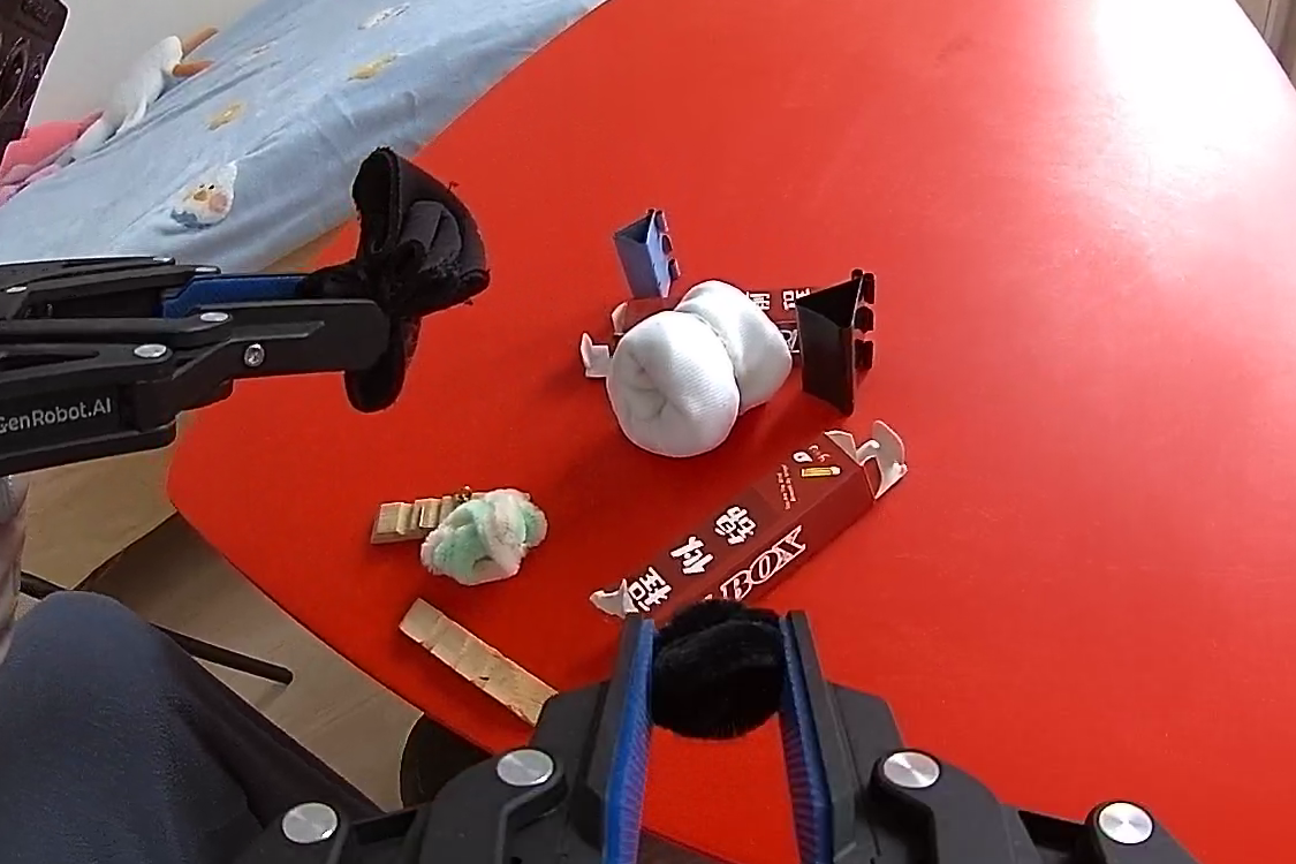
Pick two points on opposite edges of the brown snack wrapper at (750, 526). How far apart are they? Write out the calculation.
True size ≈ 2.5 cm
Edge pixels: (731, 500), (785, 575)
Size in the image = √((785 − 731)² + (575 − 500)²) = 92 px
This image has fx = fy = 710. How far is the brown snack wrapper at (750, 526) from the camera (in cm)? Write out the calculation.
Depth = focal length × true size ÷ size in the image = 710 × 2.5 ÷ 92 = 19.3 cm
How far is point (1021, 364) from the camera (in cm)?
22.2
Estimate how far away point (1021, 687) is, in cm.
16.5
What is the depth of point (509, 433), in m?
0.24
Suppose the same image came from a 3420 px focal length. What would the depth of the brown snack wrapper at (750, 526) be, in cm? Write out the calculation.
Depth = focal length × true size ÷ size in the image = 3420 × 2.5 ÷ 92 = 92.9 cm
